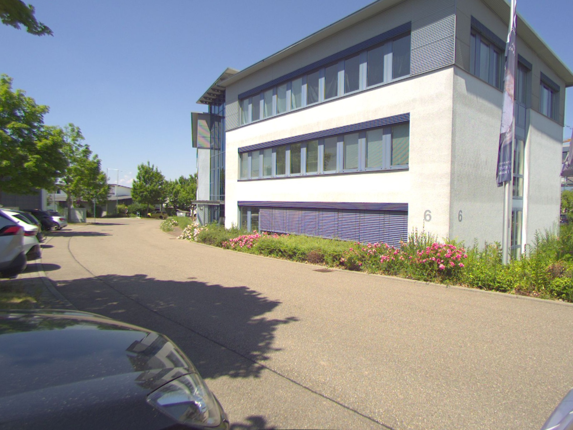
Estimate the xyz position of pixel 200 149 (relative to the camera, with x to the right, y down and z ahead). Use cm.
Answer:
(-737, -548, 3094)

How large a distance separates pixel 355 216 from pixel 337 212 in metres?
1.08

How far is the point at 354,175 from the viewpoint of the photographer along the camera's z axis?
49.0 ft

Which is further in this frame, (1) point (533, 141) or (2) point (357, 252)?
(1) point (533, 141)

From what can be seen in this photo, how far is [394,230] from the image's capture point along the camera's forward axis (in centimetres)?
1353

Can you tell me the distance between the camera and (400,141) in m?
13.4

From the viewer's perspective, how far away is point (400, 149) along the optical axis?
44.1 feet

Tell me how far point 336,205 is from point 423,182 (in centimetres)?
435

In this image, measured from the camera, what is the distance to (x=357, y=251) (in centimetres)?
1004

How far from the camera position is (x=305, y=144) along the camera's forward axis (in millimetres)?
17640

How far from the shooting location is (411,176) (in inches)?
505

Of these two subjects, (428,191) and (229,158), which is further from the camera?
(229,158)

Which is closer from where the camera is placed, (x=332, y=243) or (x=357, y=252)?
(x=357, y=252)

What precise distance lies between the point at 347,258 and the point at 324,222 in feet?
21.8

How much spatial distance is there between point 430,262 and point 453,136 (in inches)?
200

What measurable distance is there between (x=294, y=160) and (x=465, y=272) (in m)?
13.6

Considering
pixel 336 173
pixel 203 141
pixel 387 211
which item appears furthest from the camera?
pixel 203 141

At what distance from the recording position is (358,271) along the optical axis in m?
9.64

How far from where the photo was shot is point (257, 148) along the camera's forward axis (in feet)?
68.6

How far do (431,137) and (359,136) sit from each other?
11.1ft

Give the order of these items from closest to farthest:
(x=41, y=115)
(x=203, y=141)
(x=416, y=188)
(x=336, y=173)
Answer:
(x=416, y=188) → (x=336, y=173) → (x=41, y=115) → (x=203, y=141)

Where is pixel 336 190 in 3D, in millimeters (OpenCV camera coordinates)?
(2235, -1047, 15789)

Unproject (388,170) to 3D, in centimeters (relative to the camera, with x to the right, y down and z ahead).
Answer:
(397, -167, 1359)
